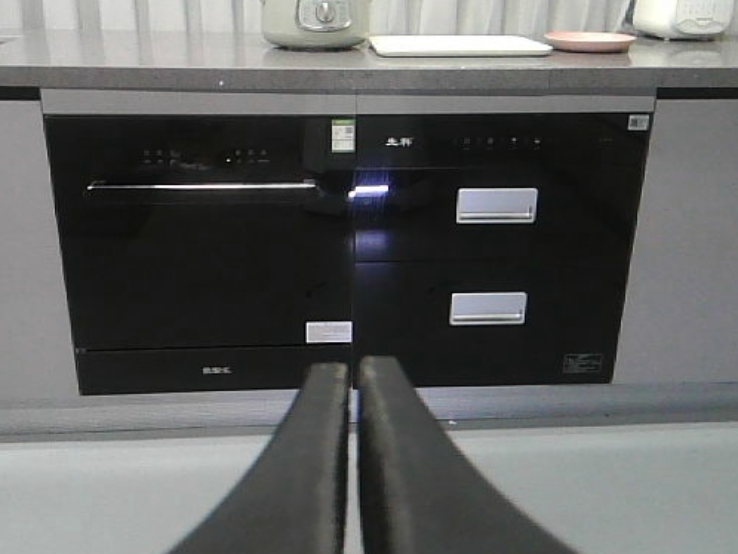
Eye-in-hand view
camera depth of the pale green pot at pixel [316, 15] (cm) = 151.0
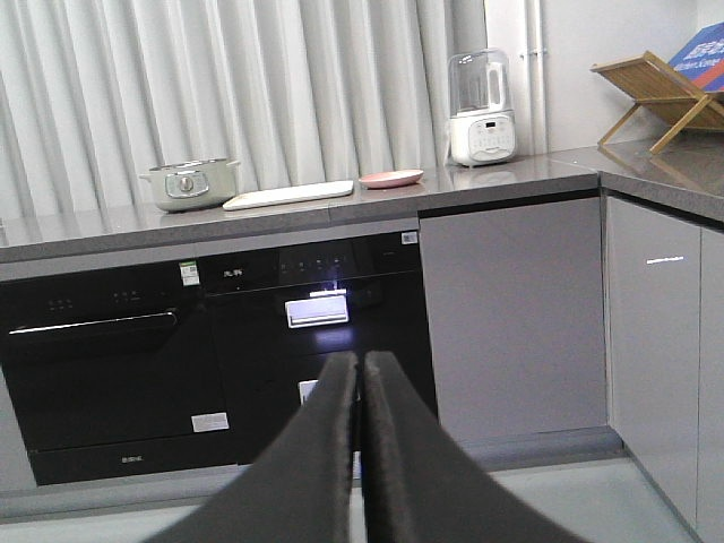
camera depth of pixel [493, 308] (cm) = 152.0
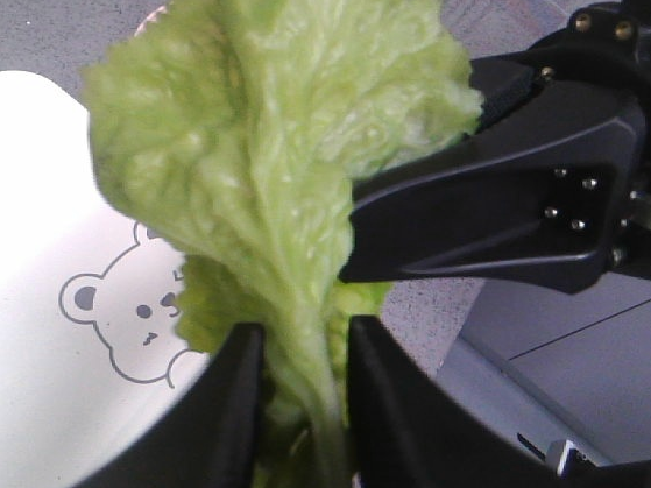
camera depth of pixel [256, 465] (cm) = 12.3
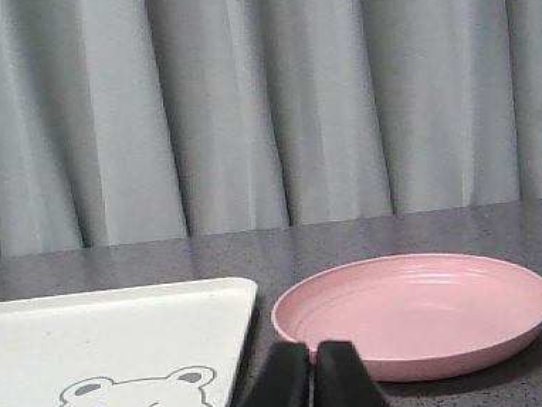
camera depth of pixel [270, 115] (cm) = 84.6
